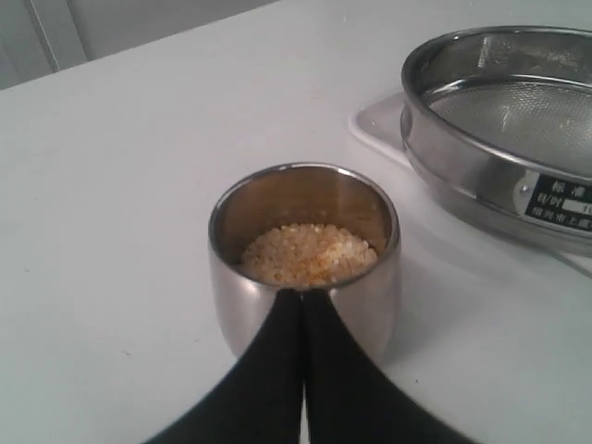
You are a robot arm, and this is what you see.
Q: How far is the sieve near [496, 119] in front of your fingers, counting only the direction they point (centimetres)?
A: 22.9
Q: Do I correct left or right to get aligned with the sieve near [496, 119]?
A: right
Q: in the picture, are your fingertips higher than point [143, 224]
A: no
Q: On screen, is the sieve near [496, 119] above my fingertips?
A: yes
